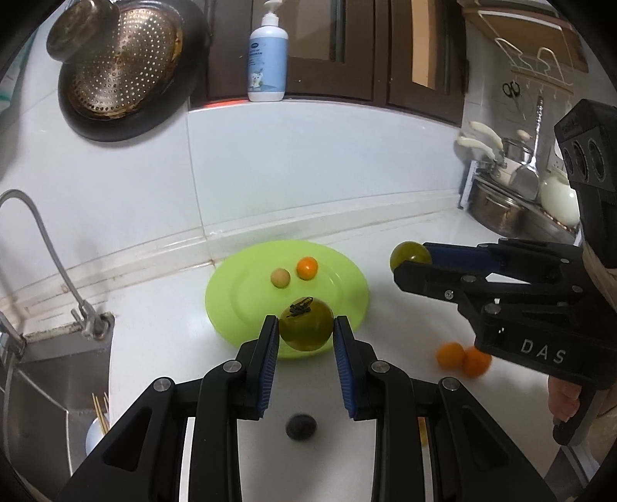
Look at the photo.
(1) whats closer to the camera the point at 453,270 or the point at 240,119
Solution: The point at 453,270, I think.
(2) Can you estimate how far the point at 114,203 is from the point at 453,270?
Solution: Estimated: 15.9 inches.
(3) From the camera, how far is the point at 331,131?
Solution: It's roughly 14.1 inches from the lens.
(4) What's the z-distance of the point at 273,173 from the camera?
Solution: The depth is 14.2 inches.
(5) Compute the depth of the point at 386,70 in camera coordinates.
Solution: Around 14.7 inches.
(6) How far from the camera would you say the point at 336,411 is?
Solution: Maybe 7.8 inches.
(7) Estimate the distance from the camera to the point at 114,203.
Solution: I'd estimate 10.3 inches.
